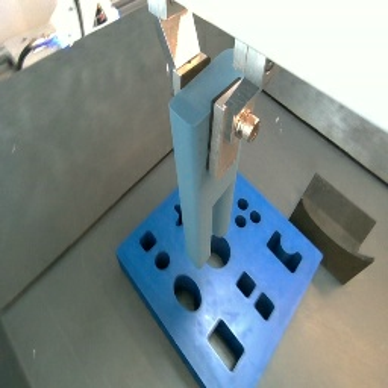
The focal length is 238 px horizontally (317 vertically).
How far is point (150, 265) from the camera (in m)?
0.345
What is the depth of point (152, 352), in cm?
34.0
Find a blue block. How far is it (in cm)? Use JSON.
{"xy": [229, 297], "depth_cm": 33.1}
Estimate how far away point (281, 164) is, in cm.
50.9
